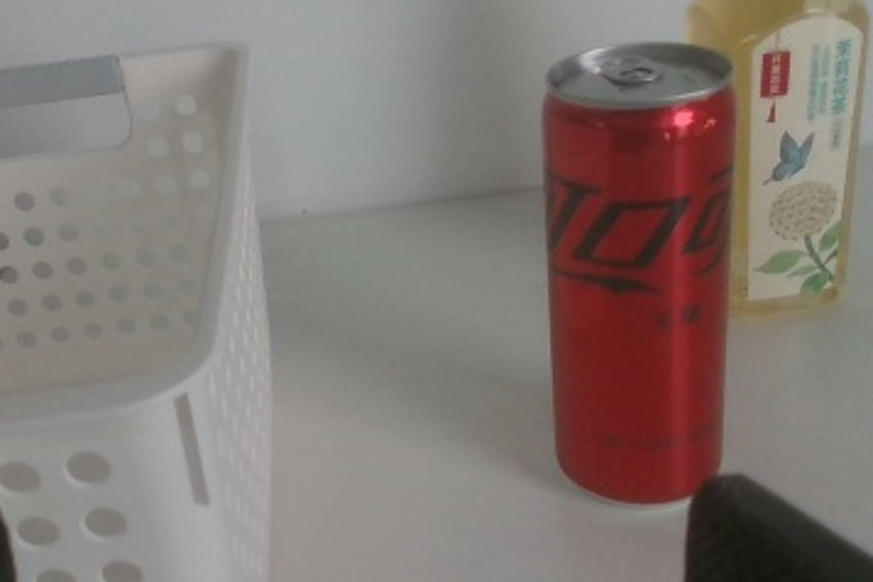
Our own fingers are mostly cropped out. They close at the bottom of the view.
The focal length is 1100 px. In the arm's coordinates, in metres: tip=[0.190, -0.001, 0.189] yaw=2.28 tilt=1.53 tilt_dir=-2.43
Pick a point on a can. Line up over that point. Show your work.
Can: pixel (641, 272)
Spot straight below the gripper: below the image
Gap right in the image ≈ 0.084 m
Gap up in the image ≈ 0.197 m
Image right, in the arm's axes = (cos(yaw), sin(yaw)) = (cos(2.28), sin(2.28)) = (-0.651, 0.759)
Image up, in the arm's axes = (-sin(yaw), cos(yaw)) = (-0.759, -0.651)
Move = gap right · image right + gap up · image up = 0.084 · (-0.651, 0.759) + 0.197 · (-0.759, -0.651) = (-0.204, -0.064) m
Goal = tip + move = (0.190, -0.001) + (-0.204, -0.064) = (-0.014, -0.065) m
Length of the move = √((-0.204)² + (-0.064)²) = 0.214 m
Lined up before the move (within 0.02 m)? 0.214 ≥ 0.02, so no
